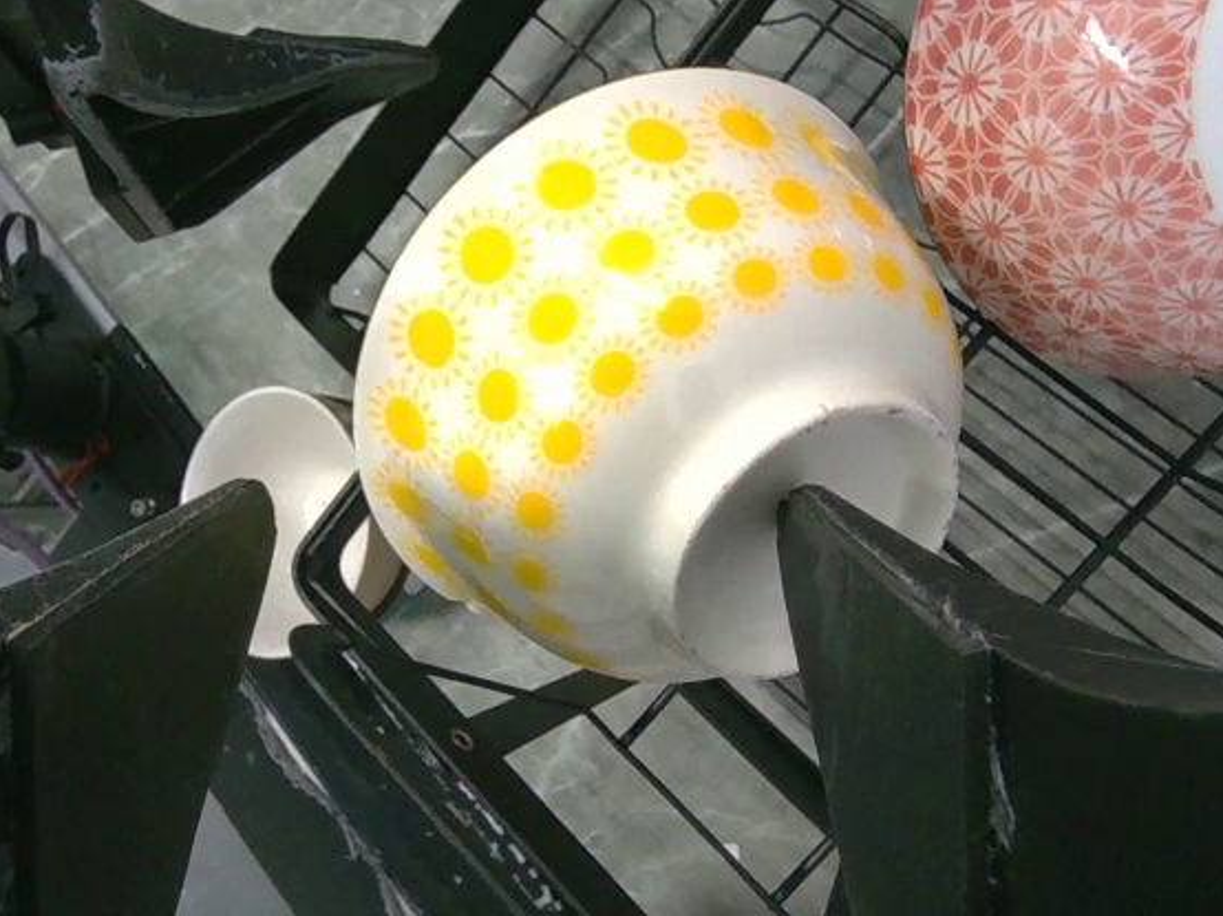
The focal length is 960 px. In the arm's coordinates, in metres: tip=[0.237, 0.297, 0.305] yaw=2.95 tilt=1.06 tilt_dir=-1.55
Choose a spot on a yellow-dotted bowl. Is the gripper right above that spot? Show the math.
Yellow-dotted bowl: pixel (663, 343)
Where the gripper would land: (523, 501)
Gap right in the picture: about 0.024 m
Gap up in the picture: about 0.021 m
Picture right, in the arm's axes = (cos(yaw), sin(yaw)) = (cos(2.95), sin(2.95)) = (-0.982, 0.190)
Picture up, in the arm's axes = (-sin(yaw), cos(yaw)) = (-0.190, -0.982)
Move = gap right * picture right + gap up * picture up = 0.024 * (-0.982, 0.190) + 0.021 * (-0.190, -0.982) = (-0.028, -0.016) m
New position = tip + move = (0.237, 0.297) + (-0.028, -0.016) = (0.209, 0.281) m
Distance to move = sqrt((-0.028)^2 + (-0.016)^2) = 0.032 m
Lined up (within 0.02 m)? 0.032 >= 0.02, so no
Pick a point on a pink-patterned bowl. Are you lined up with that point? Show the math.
Pink-patterned bowl: pixel (1195, 60)
Where the gripper would land: (523, 501)
Gap right in the picture: about 0.098 m
Gap up in the picture: about 0.061 m
Picture right, in the arm's axes = (cos(yaw), sin(yaw)) = (cos(2.95), sin(2.95)) = (-0.982, 0.190)
Picture up, in the arm's axes = (-sin(yaw), cos(yaw)) = (-0.190, -0.982)
Move = gap right * picture right + gap up * picture up = 0.098 * (-0.982, 0.190) + 0.061 * (-0.190, -0.982) = (-0.108, -0.041) m
New position = tip + move = (0.237, 0.297) + (-0.108, -0.041) = (0.129, 0.256) m
Distance to move = sqrt((-0.108)^2 + (-0.041)^2) = 0.116 m
Lined up (within 0.02 m)? 0.116 >= 0.02, so no
